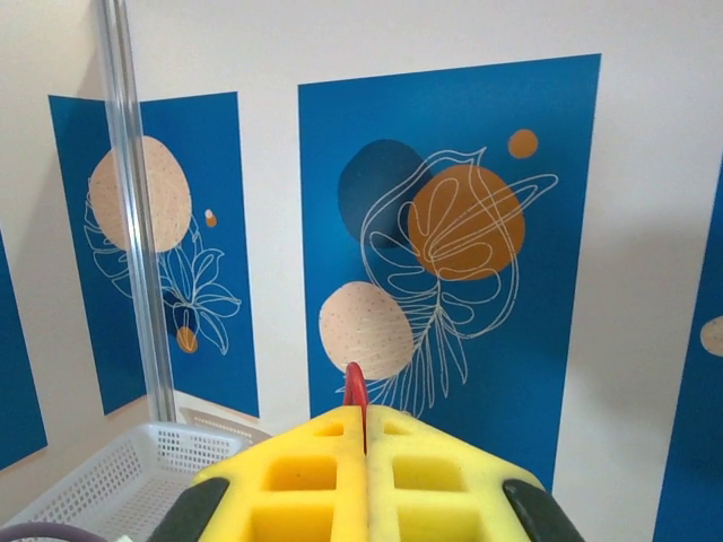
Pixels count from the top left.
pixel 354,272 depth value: 27.8 inches
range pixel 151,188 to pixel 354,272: 18.9 inches
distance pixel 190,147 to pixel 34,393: 20.4 inches
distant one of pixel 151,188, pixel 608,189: Pixel 151,188
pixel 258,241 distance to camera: 31.1 inches
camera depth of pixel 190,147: 32.2 inches
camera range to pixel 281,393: 33.2 inches
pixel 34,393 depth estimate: 30.6 inches
